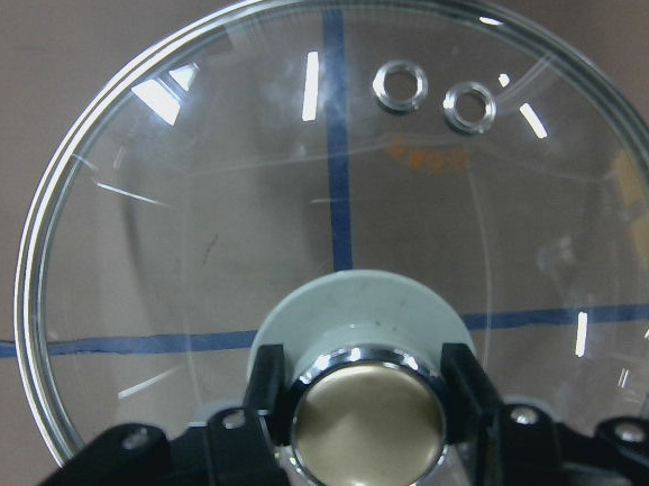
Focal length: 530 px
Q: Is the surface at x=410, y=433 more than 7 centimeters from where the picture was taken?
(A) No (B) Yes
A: (B)
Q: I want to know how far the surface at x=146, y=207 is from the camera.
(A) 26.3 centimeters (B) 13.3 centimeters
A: (A)
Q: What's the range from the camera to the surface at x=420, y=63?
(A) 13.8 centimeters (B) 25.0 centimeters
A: (B)
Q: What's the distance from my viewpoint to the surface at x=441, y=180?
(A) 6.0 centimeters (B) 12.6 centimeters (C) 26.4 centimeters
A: (C)
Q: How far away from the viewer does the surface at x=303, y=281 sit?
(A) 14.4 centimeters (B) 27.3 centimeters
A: (B)
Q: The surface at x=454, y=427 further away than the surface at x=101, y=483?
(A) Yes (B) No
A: (A)
